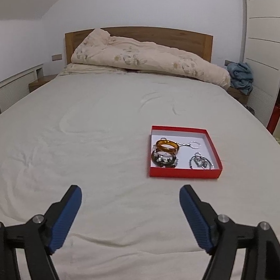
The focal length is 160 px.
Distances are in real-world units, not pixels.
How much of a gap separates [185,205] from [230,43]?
7.338 feet

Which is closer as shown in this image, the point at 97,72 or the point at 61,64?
the point at 97,72

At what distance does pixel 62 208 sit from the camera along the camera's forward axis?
7.8 cm

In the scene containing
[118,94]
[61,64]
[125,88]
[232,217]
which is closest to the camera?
[232,217]

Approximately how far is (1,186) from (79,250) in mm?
328

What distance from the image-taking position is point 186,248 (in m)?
0.255

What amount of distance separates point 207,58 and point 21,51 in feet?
7.520

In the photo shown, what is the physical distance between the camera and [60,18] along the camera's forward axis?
143.6 cm

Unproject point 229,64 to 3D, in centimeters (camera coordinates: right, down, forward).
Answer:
(114.9, -95.9, 160.9)

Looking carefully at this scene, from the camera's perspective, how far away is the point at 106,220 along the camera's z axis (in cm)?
30.5

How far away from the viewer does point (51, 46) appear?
1670 millimetres

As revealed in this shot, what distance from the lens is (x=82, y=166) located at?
17.09 inches

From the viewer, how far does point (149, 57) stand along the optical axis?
136.5 cm

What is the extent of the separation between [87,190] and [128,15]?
193.3cm

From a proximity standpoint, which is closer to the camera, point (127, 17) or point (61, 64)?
point (127, 17)

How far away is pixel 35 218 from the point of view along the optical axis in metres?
0.064

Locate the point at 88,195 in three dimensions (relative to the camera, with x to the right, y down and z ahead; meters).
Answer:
(-0.124, 0.135, 0.354)
